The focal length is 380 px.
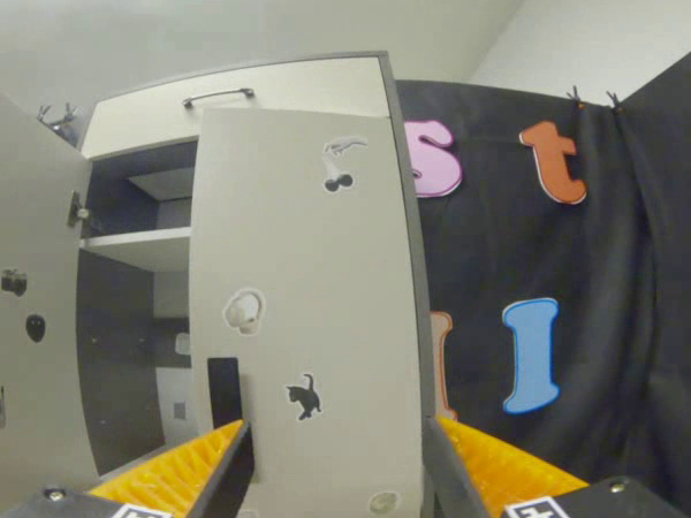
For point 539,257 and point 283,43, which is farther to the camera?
point 283,43

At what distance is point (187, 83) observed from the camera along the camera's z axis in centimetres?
52.8

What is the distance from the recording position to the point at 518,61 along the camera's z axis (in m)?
1.547

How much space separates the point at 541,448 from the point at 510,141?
2.994 feet

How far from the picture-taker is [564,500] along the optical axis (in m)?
0.063

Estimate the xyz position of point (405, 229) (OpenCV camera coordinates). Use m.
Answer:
(0.072, -0.040, 0.434)

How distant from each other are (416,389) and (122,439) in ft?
1.723

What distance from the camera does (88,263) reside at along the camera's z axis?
48.5cm

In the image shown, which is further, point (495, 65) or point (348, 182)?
point (495, 65)

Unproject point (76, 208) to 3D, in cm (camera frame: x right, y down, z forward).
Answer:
(-41.1, -9.2, 45.2)

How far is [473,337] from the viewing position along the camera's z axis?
30.48 inches

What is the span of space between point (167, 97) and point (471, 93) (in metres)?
0.795

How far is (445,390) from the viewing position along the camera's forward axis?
756mm

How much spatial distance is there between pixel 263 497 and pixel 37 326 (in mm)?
376

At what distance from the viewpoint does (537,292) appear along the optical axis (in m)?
0.792

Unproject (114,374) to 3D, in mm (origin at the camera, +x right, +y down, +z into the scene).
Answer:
(-402, 226, 521)

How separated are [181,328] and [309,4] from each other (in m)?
1.922

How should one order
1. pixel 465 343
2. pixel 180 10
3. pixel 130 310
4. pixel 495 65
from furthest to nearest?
pixel 495 65 → pixel 180 10 → pixel 465 343 → pixel 130 310

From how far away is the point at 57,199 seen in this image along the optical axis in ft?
1.330

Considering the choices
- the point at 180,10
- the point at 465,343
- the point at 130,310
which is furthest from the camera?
the point at 180,10

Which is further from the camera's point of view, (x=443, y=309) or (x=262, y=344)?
(x=443, y=309)

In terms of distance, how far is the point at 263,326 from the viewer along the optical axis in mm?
380

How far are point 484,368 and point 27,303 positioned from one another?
868mm
